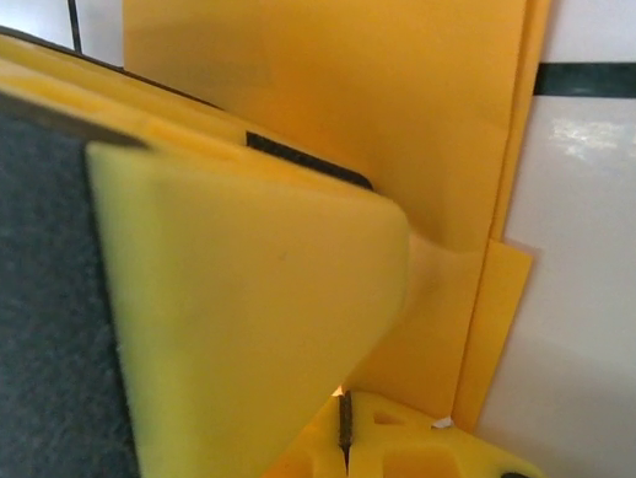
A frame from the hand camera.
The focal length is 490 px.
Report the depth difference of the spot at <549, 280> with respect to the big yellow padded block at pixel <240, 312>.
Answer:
2.5 centimetres.
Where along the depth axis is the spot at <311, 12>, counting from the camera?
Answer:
7.8 centimetres.
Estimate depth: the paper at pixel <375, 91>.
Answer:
7.3 centimetres.
